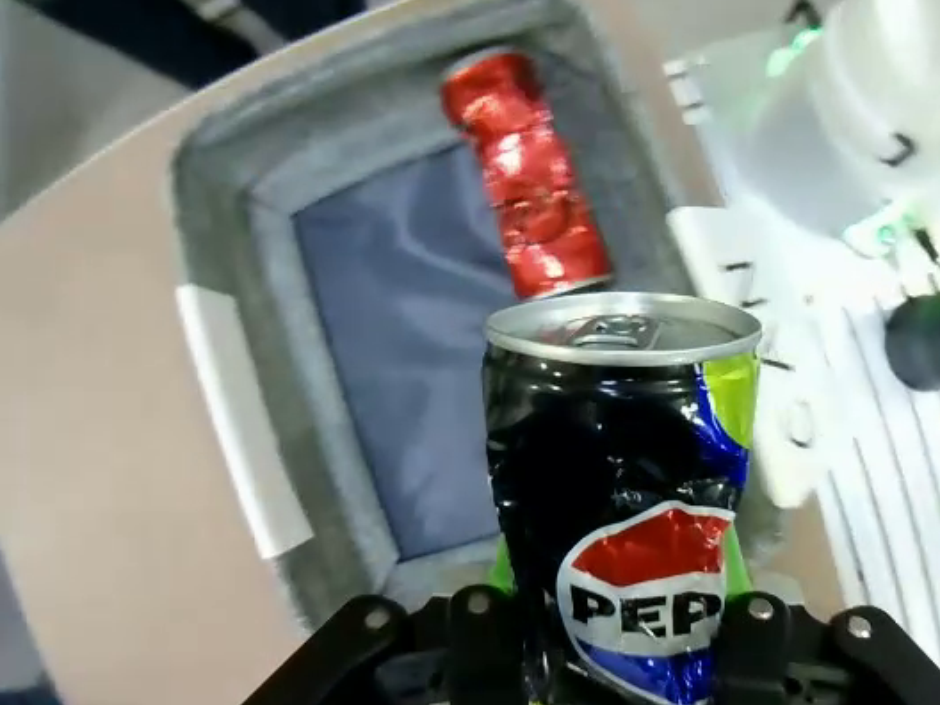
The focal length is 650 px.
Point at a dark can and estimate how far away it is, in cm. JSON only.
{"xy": [622, 394], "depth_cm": 10.1}
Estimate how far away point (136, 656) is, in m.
0.319
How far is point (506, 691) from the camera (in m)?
0.089
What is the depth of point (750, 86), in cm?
39.0
